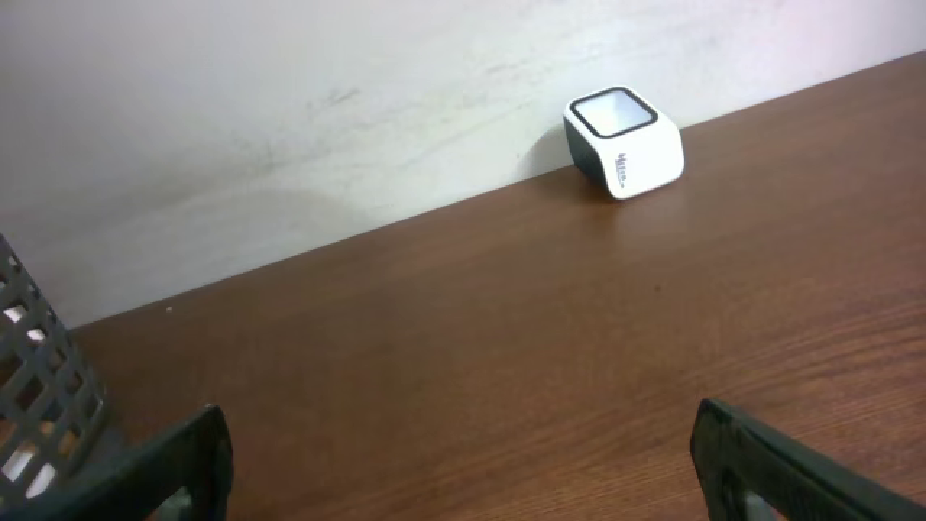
Give the straight-line distance between the grey slotted basket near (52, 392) and the tool tip. (in cm)
Answer: 38.7 cm
